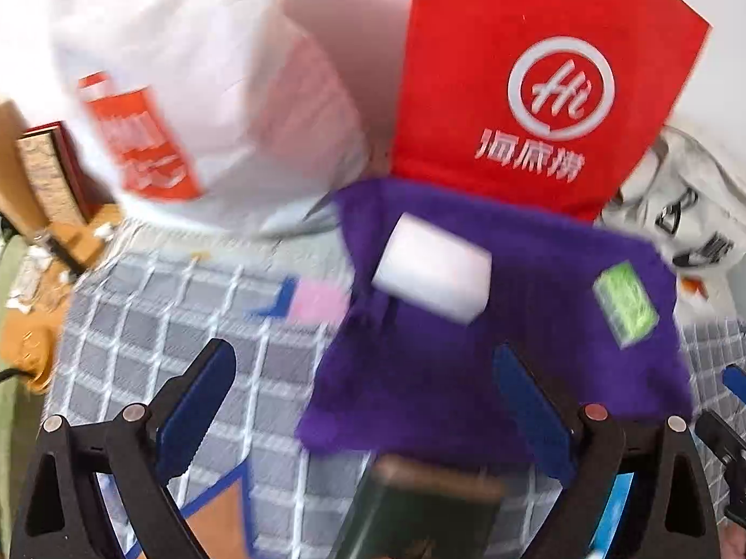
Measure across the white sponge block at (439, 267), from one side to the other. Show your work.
Physical size ≈ 6.1 cm
Edge pixels: (422, 307), (454, 234)
Size in pixels = √((454 - 422)² + (307 - 234)²) = 80 px
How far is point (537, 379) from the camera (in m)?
0.08
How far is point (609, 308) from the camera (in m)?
0.25
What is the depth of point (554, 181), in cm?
25.3
